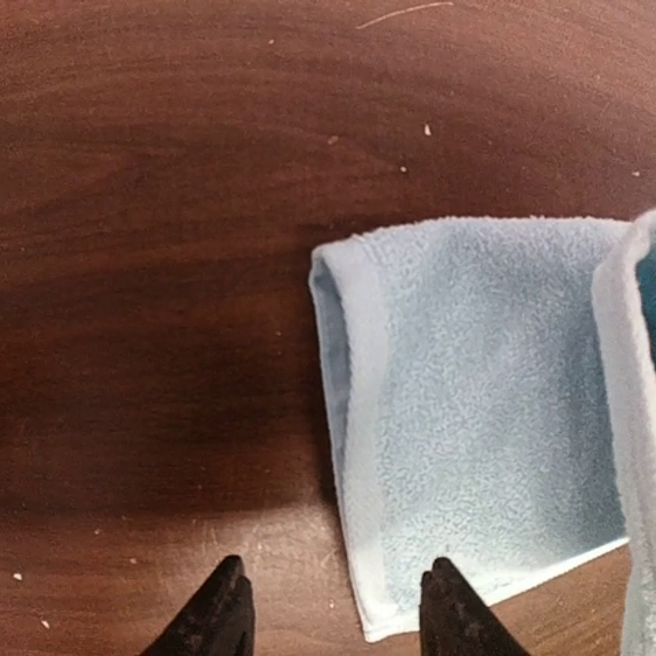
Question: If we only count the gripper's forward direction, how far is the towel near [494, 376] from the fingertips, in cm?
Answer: 7

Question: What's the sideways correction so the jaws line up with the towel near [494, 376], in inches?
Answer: right 2

